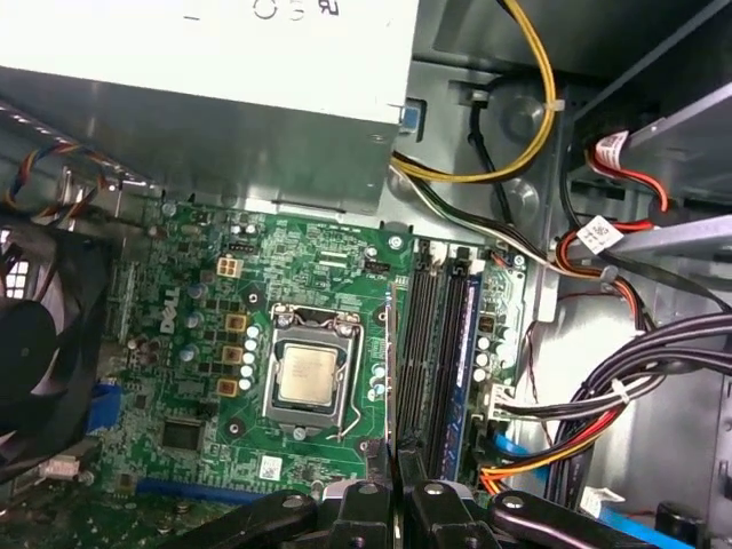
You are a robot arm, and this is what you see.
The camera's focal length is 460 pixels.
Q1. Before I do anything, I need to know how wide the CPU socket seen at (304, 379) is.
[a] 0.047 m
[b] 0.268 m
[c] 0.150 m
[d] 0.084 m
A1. [a] 0.047 m

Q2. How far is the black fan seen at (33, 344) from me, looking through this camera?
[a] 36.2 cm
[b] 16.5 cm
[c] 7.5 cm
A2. [b] 16.5 cm

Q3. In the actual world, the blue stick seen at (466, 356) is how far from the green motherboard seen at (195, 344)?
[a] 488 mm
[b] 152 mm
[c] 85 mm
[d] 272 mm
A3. [b] 152 mm

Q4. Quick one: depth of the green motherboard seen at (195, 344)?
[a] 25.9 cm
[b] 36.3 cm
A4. [a] 25.9 cm

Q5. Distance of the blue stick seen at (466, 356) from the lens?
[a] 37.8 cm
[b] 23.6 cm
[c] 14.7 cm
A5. [b] 23.6 cm

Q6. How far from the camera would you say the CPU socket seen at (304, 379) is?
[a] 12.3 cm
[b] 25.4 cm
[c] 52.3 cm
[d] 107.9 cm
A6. [b] 25.4 cm

